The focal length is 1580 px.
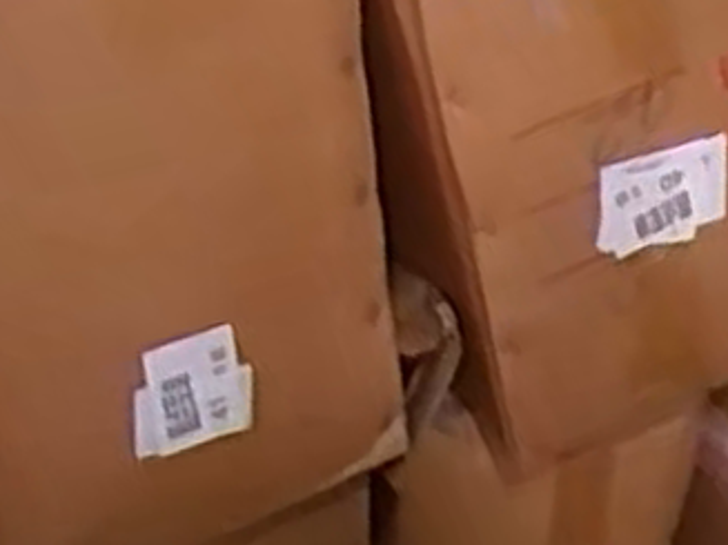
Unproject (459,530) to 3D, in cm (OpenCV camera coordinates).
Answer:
(7.5, 20.1, 125.5)

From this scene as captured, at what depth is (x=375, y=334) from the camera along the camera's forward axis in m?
1.068

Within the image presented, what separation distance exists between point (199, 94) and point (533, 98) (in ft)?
0.773

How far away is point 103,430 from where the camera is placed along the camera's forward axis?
1.007 m

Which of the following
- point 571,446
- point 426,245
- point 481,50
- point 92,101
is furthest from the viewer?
point 571,446

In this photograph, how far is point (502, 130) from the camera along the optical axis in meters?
1.020

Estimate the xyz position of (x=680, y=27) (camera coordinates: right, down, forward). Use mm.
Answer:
(210, -162, 1034)

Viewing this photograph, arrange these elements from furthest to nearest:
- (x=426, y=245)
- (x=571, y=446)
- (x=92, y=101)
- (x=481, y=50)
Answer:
(x=571, y=446) > (x=426, y=245) > (x=481, y=50) > (x=92, y=101)

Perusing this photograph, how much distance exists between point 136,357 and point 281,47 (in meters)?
0.219

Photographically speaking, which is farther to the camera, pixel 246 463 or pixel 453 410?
pixel 453 410

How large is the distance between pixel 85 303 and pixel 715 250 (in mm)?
458

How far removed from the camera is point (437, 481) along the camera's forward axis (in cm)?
120.6

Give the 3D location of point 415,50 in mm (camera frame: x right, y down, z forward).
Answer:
(32, -138, 974)

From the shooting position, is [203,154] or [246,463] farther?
[246,463]

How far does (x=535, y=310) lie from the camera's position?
1126mm

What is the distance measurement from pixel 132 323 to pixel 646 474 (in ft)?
1.692

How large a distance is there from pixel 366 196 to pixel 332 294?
6.8 cm

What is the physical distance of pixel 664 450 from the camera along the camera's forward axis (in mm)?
1294

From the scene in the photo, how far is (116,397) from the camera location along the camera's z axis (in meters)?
1.000

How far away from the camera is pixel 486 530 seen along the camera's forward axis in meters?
1.260

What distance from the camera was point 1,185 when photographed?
3.005 feet

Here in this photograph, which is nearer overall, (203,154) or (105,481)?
(203,154)

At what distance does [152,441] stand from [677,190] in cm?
39.3
